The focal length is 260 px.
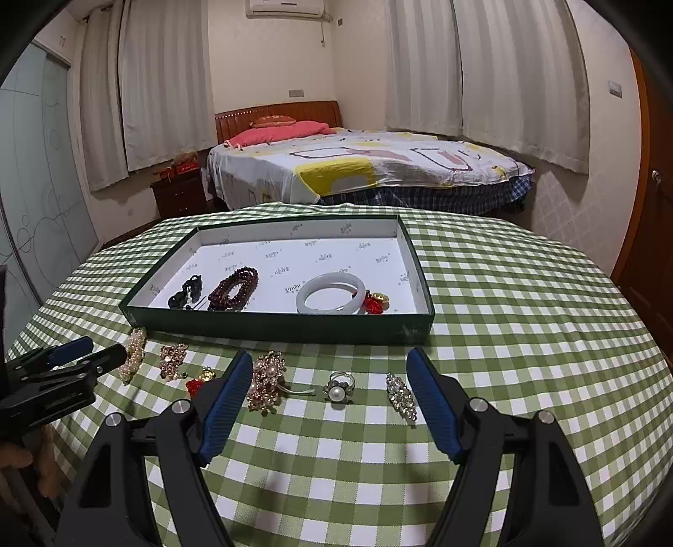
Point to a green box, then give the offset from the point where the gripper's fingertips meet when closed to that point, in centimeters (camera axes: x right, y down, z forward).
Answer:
[274,327], offset (-4.5, -0.5, 8.1)

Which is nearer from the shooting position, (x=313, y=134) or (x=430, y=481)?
(x=430, y=481)

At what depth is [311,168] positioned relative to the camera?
571mm

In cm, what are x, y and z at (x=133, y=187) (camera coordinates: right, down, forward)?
(-185.9, -97.1, 181.5)

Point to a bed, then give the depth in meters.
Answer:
[358,168], 0.610 meters

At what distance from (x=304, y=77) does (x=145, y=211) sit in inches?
86.10

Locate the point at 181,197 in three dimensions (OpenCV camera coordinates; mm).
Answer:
(-1249, -784, 1858)

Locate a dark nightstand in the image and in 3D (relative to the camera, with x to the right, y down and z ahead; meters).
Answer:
(179, 196), at (-1.261, -0.791, 1.838)

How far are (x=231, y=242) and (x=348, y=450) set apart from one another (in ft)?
1.172

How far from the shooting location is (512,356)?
0.182 m

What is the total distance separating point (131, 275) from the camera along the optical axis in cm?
35.5

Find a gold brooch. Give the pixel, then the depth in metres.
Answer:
(266, 381), 0.179 metres

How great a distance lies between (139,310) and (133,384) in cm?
8.0

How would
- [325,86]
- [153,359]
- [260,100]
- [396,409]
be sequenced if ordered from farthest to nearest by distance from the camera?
[325,86] → [260,100] → [153,359] → [396,409]

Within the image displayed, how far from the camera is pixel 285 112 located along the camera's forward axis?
219.9cm

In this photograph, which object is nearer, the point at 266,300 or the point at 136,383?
the point at 136,383

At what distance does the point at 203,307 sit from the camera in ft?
0.879

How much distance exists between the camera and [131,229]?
6.551 feet

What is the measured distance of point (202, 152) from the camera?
200.0 cm

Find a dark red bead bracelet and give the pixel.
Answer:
(234, 288)

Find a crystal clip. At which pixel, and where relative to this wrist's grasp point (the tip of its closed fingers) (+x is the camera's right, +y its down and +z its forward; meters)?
[402, 396], offset (0.053, 0.040, 0.040)

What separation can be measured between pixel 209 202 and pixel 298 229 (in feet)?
7.460

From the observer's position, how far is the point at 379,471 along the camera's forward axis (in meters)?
0.128
